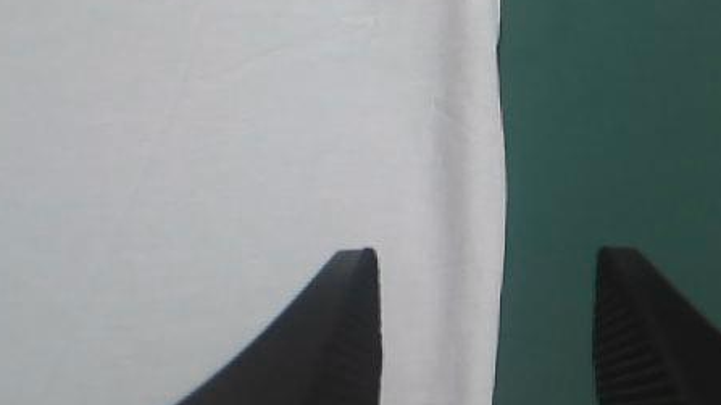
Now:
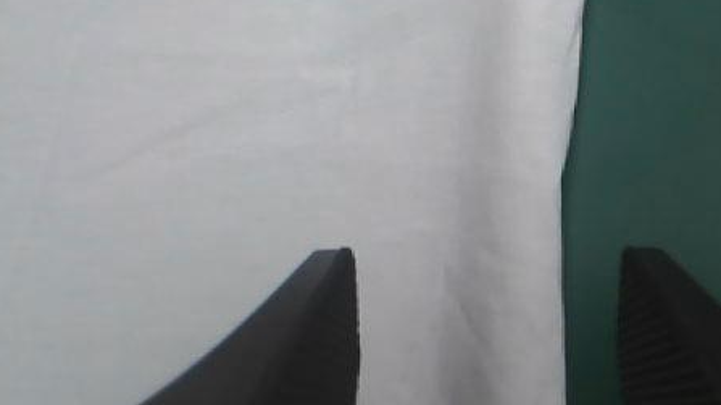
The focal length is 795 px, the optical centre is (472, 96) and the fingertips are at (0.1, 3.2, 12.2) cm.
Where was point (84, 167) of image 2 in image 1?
[208, 74]
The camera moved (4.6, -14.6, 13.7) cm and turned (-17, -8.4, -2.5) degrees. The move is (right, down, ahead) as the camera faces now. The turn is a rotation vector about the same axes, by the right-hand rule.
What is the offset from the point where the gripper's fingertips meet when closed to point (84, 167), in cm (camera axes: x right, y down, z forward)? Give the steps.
Same point in image 1: (208, 74)
Lens distortion: small
Corrected for the turn = (208, 74) rotated by (17, 8.4, 2.5) degrees = (329, -176)
Shift in y = -176 − 167 = -343 px
Pixels from centre = -176 − 96 = -272 px
Depth = (focal length × move down − pixels from centre × move ahead) / shift = (795 × (-14.6) − (-272) × 13.7) / (-343) = (-11607 − (-3726.4)) / (-343) = -7880.6 / (-343) = 23.0 cm
Right of the camera = (x − centre x) × depth / focal length = (84 − 472) × 23.0 / 795 = -11.2 cm
Down from the camera = (y − centre y) × depth / focal length = (167 − 96) × 23.0 / 795 = 2.1 cm
Offset = (right, down, depth) − fingertips = (-11.2, 2.1, 23.0) − (0.1, 3.2, 12.2) = (-11.3, -1.1, 10.8) cm
Is that point where the fingertips would close? no
